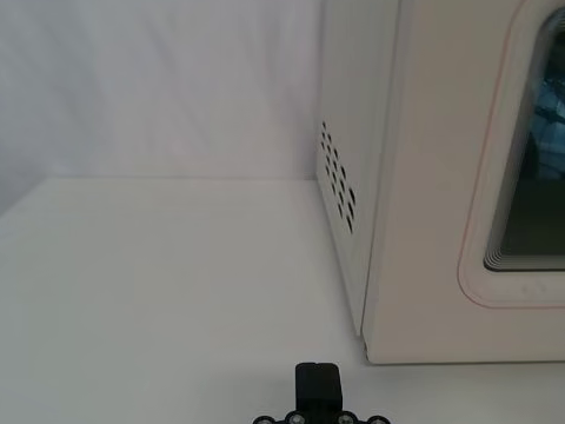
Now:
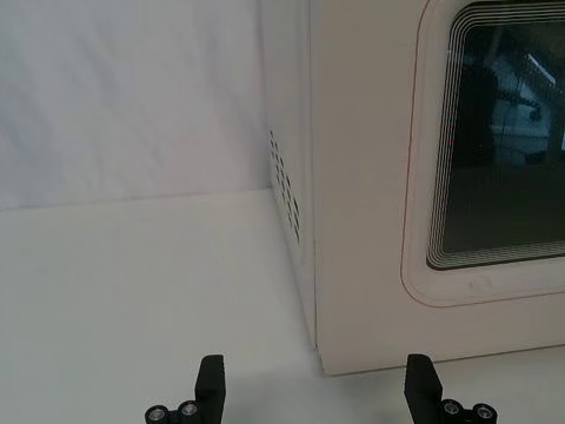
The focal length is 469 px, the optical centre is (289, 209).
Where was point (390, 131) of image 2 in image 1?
[465, 129]
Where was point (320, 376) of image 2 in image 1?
[364, 364]
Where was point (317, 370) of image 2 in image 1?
[358, 359]
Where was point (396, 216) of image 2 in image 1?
[459, 213]
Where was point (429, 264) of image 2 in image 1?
[485, 264]
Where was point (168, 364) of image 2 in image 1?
[213, 340]
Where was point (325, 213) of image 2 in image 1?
[391, 205]
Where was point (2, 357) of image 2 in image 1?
[55, 318]
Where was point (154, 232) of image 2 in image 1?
[199, 213]
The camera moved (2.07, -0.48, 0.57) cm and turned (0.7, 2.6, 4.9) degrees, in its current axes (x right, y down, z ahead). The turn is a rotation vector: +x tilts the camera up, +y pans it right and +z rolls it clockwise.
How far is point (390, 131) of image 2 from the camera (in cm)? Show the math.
Match in image 1: (465, 129)
Lens distortion: small
Without the rotation = (465, 129) rotated by (-0.7, -2.6, -4.9) degrees = (434, 122)
Disparity in x = 434 - 390 = 44 px
Pixels from centre = 434 - 289 = 145 px
Depth = (focal length * move right - pixels from centre * move ahead) / disparity = (469 * 2.07 - 145 * 0.57) / 44 = (970.83 - 82.65) / 44 = 888.18 / 44 = 20.2 cm
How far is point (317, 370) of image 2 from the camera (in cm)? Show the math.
Match in image 1: (358, 359)
Lens distortion: small
Without the rotation = (358, 359) rotated by (-0.7, -2.6, -4.9) degrees = (349, 359)
Disparity in x = 349 - 317 = 32 px
Pixels from centre = 349 - 289 = 60 px
Depth = (focal length * move right - pixels from centre * move ahead) / disparity = (469 * 2.07 - 60 * 0.57) / 32 = (970.83 - 34.2) / 32 = 936.63 / 32 = 29.3 cm
